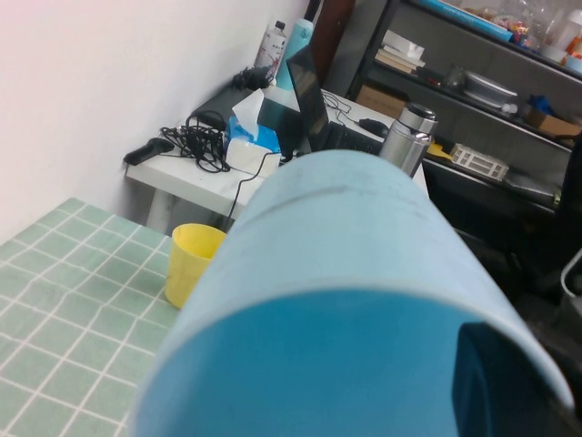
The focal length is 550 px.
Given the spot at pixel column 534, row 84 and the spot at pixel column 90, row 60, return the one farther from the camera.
spot at pixel column 534, row 84
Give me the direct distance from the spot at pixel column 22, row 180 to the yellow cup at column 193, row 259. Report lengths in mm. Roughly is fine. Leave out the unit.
218
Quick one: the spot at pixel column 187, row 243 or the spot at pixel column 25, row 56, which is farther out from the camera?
spot at pixel column 187, row 243
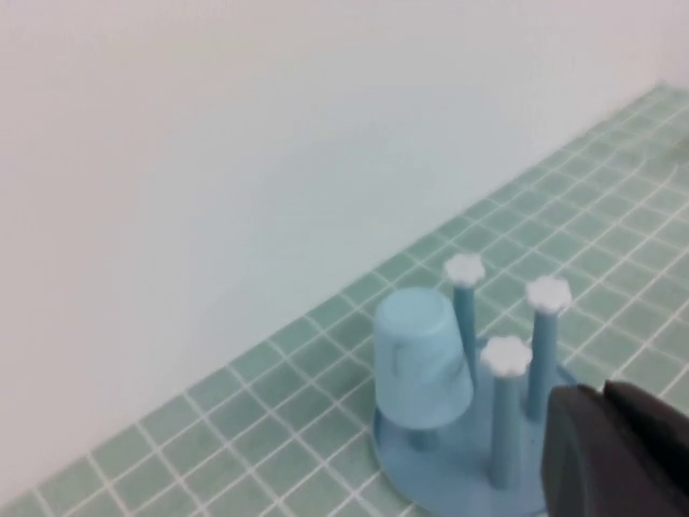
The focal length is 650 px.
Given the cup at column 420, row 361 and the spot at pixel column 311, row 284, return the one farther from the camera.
spot at pixel column 311, row 284
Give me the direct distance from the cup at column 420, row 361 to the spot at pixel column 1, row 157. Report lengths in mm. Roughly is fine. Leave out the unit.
304
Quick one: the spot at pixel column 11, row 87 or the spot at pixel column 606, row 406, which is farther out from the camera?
spot at pixel column 11, row 87
